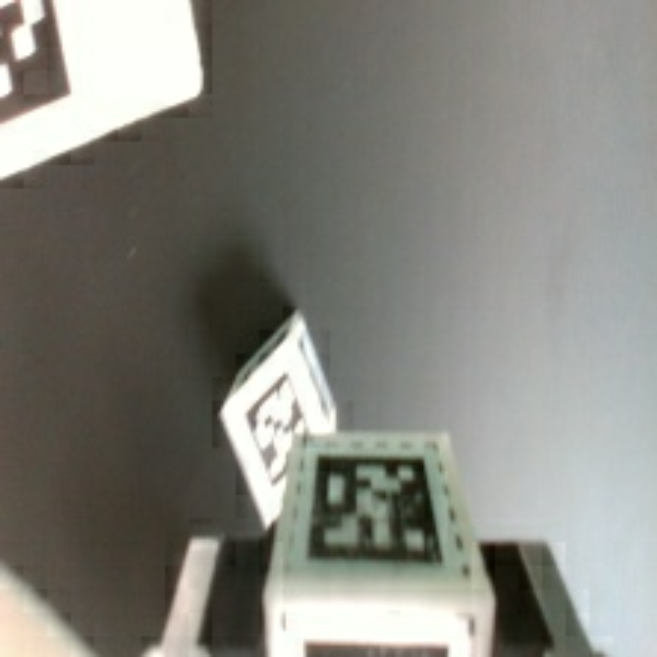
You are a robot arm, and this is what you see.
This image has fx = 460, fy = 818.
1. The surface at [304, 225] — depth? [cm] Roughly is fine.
approximately 19 centimeters
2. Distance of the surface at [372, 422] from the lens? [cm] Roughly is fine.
approximately 20 centimeters
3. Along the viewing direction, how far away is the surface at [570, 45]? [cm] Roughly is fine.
approximately 18 centimeters
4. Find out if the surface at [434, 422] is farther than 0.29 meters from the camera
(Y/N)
N
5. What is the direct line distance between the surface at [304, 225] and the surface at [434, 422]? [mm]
approximately 72 millimeters
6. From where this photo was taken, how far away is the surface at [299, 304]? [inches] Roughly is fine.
approximately 8 inches
